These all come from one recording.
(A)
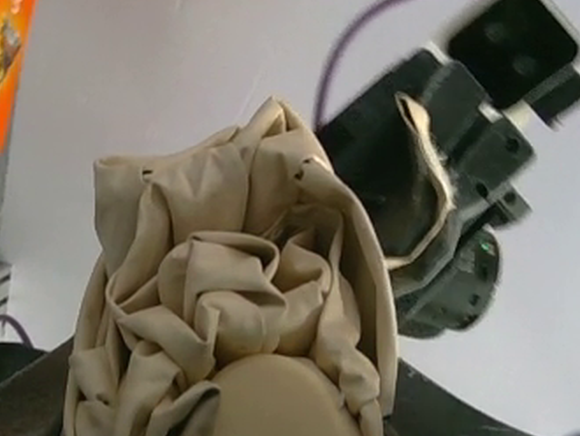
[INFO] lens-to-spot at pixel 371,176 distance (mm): 249
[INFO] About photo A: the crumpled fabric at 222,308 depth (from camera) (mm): 87
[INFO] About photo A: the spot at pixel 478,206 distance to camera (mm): 240
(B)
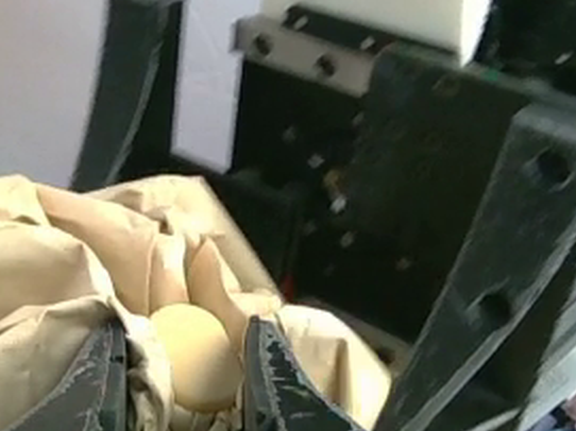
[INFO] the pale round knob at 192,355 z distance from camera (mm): 136
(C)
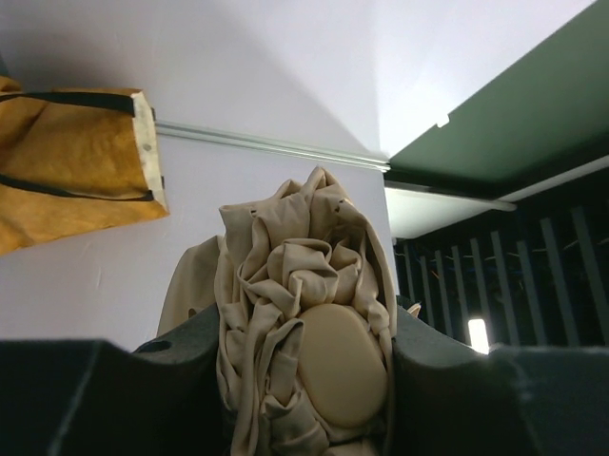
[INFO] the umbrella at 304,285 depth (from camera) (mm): 89
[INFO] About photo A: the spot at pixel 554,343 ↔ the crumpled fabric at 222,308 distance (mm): 871
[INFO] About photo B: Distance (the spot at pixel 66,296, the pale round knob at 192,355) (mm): 28
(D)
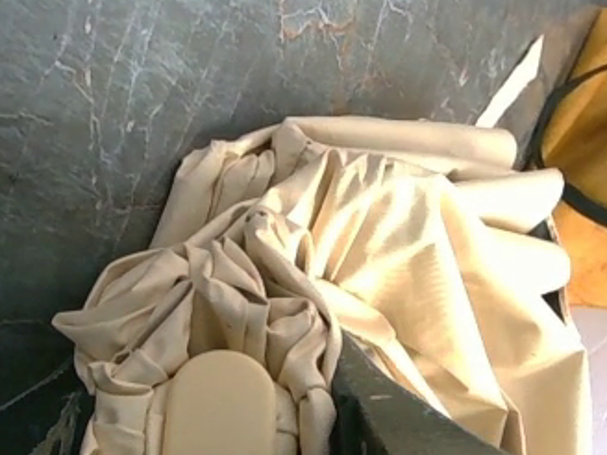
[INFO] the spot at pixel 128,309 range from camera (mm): 116
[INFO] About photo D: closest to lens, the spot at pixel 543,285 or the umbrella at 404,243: umbrella at 404,243
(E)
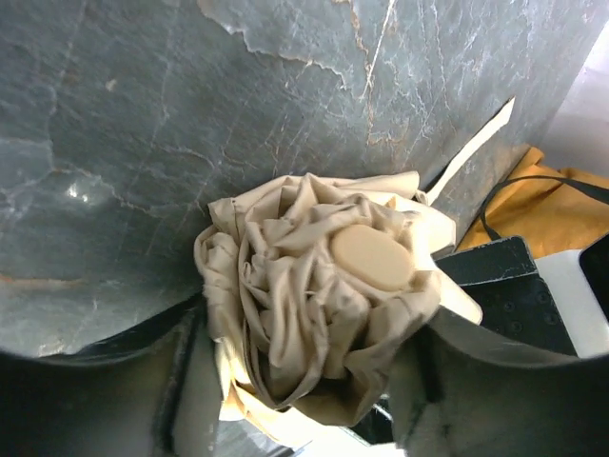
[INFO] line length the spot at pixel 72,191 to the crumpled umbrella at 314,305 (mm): 63
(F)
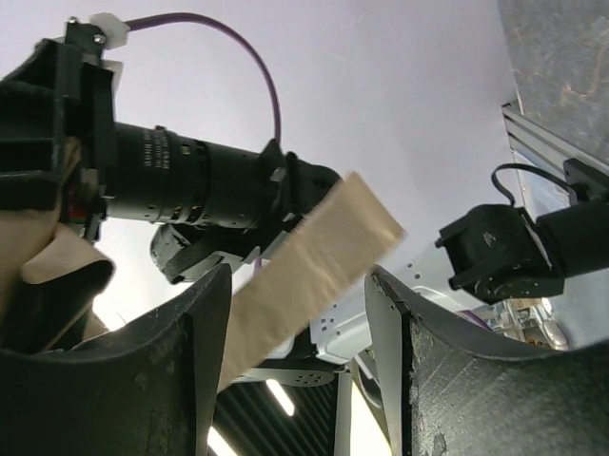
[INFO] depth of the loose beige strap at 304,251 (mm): 154
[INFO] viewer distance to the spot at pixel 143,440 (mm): 70
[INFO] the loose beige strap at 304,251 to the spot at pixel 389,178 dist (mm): 535
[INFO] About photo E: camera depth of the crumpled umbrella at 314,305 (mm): 98
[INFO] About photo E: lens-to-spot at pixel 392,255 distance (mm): 106
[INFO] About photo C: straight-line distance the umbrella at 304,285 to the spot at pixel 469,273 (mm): 2332
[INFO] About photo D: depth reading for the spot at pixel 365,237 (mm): 146
